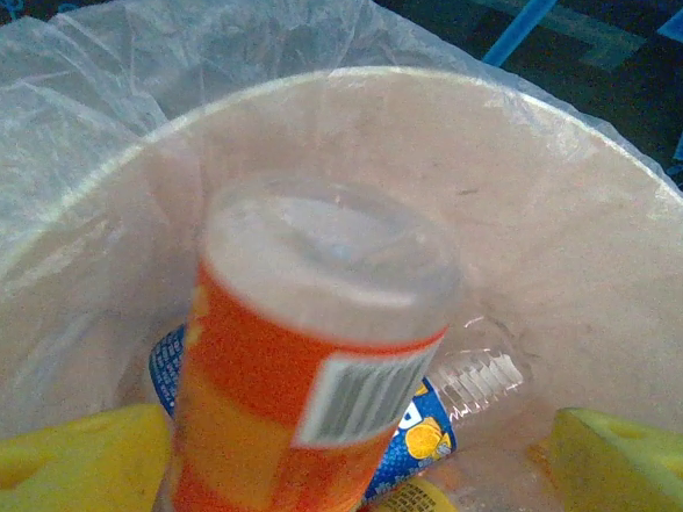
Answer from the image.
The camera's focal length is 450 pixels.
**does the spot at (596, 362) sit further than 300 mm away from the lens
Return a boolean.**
false

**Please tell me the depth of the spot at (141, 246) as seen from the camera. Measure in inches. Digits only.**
4.7

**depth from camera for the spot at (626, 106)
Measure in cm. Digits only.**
38.9

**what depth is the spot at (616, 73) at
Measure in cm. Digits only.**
35.5

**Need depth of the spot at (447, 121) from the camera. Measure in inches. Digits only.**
6.0

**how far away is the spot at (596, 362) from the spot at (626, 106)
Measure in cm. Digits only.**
28.7

